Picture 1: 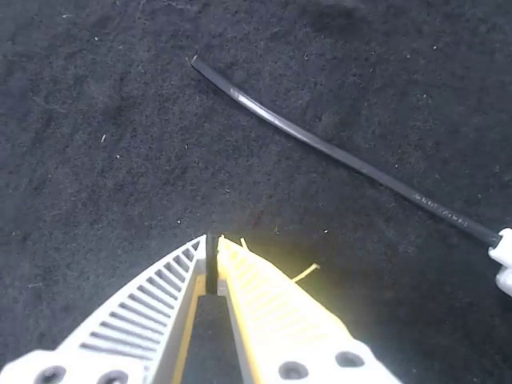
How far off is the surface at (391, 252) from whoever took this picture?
about 12.7 centimetres
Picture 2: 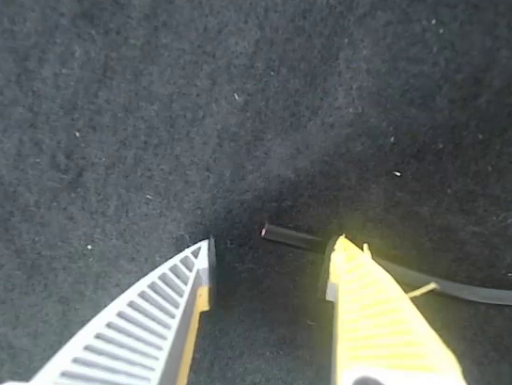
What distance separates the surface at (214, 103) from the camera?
about 10.5 centimetres
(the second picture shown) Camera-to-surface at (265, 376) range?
about 12.3 centimetres
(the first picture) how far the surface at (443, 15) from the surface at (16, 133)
about 17.3 centimetres
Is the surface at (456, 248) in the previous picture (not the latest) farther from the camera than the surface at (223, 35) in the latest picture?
yes
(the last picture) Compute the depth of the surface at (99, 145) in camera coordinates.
about 10.8 centimetres
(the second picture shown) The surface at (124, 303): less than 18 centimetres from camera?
yes
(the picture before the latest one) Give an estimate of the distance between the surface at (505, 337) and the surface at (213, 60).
about 14.2 centimetres
